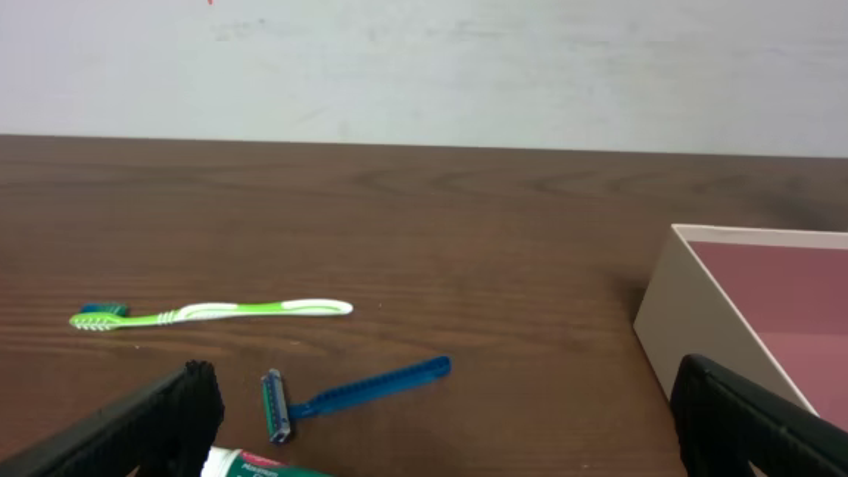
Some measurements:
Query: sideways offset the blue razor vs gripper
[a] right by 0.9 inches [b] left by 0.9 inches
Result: [b]
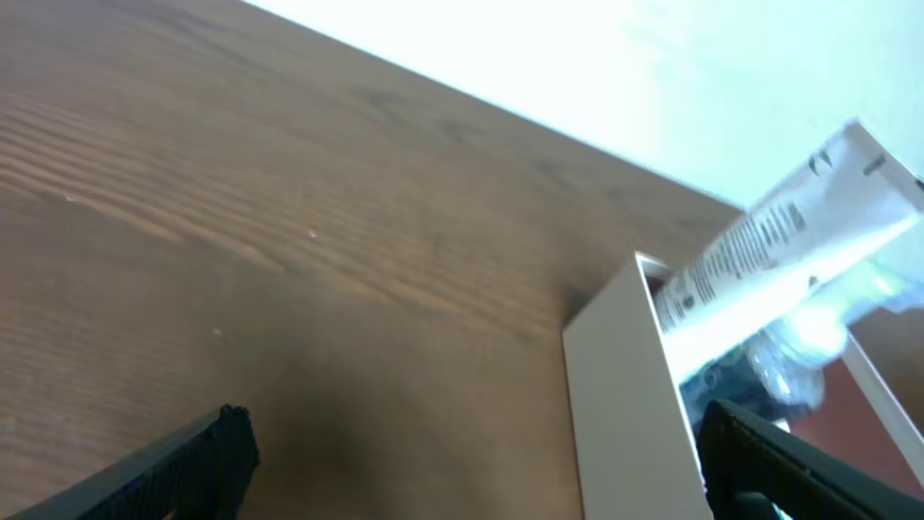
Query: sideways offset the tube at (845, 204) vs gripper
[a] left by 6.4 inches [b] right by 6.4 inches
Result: [b]
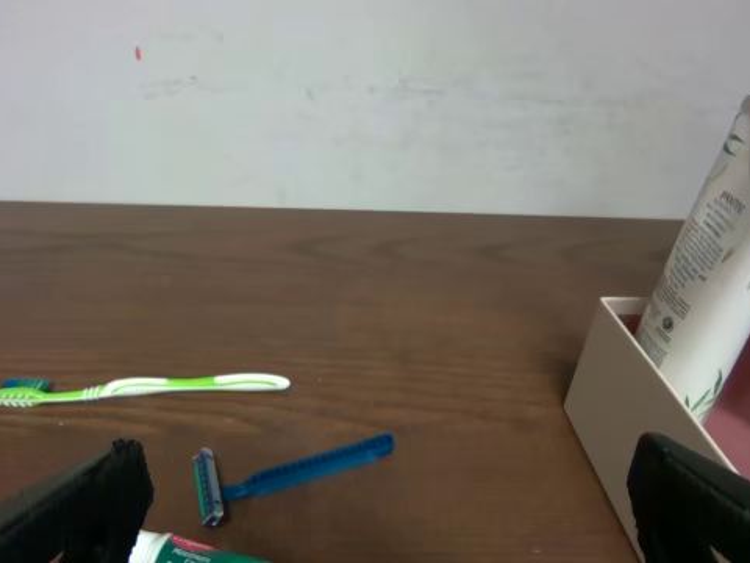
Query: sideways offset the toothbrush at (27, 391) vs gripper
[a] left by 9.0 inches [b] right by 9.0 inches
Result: [a]
